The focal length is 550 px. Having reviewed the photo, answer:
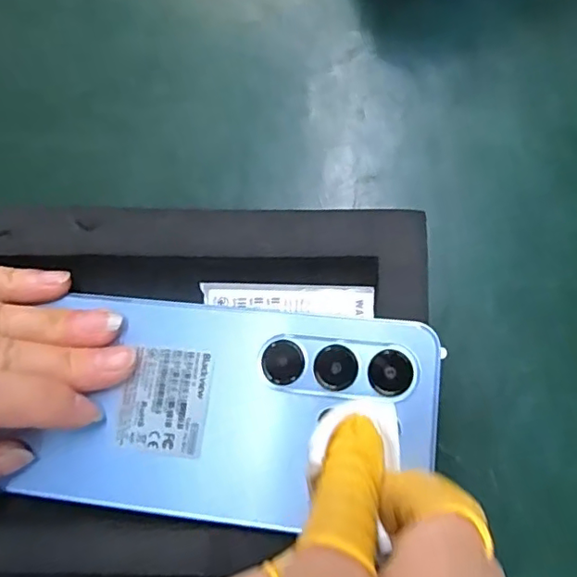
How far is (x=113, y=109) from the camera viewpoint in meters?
0.270

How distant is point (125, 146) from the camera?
0.268 metres

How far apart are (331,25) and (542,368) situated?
190 mm

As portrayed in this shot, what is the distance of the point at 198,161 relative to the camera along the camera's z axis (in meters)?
0.262

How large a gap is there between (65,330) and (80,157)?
0.298 feet

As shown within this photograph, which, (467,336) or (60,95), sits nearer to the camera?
(467,336)

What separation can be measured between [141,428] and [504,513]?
14.9 cm

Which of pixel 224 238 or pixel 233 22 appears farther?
pixel 233 22

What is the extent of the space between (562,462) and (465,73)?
181 mm

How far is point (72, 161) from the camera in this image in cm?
26.9

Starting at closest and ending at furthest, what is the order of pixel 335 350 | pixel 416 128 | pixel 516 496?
pixel 335 350 < pixel 516 496 < pixel 416 128

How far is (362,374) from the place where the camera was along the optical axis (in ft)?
0.665

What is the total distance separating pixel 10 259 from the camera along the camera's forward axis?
233 millimetres

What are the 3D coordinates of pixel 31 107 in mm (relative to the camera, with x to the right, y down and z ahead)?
(-121, -86, 272)

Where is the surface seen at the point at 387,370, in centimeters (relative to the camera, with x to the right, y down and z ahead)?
(3.6, 2.9, 20.1)

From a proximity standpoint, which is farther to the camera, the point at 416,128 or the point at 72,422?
the point at 416,128

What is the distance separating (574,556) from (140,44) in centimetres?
30.1

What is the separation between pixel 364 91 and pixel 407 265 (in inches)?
3.74

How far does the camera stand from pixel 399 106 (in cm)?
25.6

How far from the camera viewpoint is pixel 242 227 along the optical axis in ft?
0.736

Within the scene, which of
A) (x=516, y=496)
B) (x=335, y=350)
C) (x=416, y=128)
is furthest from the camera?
(x=416, y=128)

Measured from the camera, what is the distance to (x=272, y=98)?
10.43 inches

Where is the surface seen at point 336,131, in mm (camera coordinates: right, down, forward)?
(23, -74, 256)
